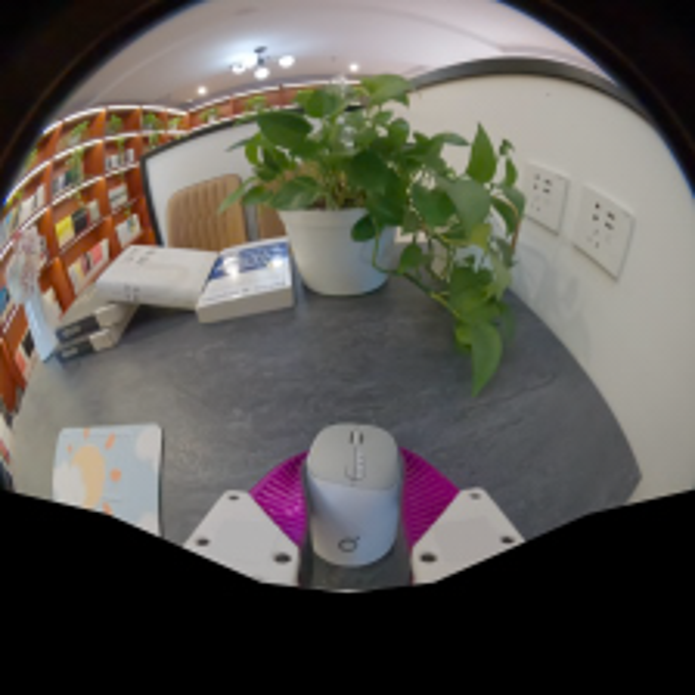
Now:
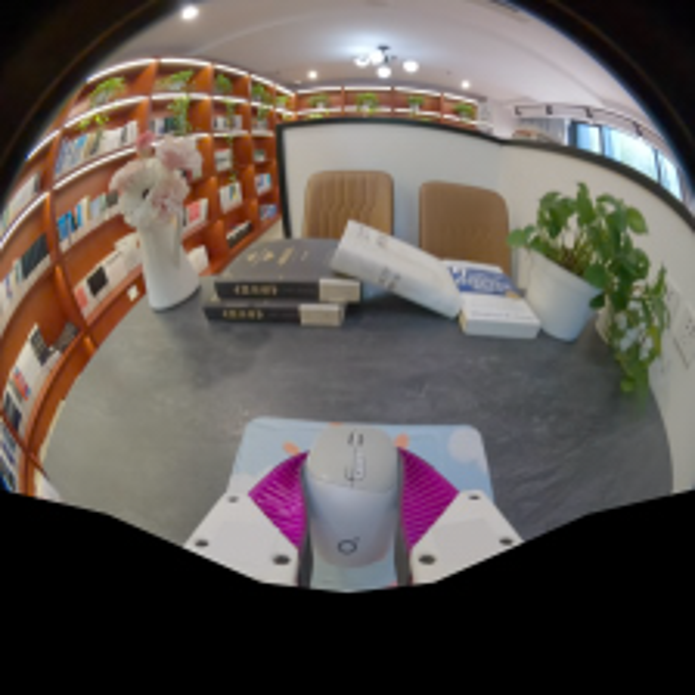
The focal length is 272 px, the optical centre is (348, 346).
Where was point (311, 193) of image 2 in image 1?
[171, 213]
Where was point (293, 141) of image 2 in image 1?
[154, 168]
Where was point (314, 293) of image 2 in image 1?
[97, 322]
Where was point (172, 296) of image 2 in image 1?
[49, 347]
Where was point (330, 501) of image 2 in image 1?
moved
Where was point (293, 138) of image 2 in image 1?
[155, 165]
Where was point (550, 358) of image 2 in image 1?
[307, 325]
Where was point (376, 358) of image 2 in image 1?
[122, 369]
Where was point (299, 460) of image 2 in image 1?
on the gripper
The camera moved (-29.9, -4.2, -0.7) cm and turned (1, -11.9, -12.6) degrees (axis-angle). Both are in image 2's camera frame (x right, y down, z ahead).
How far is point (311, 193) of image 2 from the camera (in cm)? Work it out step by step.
Match in image 1: (171, 213)
Lens distortion: too large to triangulate
Estimated depth ≈ 111.5 cm
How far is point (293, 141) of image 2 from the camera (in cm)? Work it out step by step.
Match in image 1: (154, 168)
Lens distortion: too large to triangulate
Estimated depth ≈ 105.8 cm
